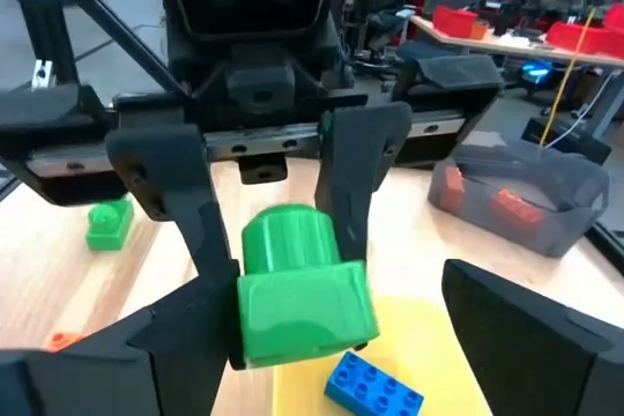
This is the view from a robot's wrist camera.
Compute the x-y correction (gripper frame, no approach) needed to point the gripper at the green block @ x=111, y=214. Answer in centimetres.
20.0 centimetres left / 7.6 centimetres down
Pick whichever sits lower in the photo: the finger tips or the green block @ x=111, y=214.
The finger tips
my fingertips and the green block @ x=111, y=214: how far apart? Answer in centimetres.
About 32.4 centimetres
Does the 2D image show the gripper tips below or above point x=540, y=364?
Above
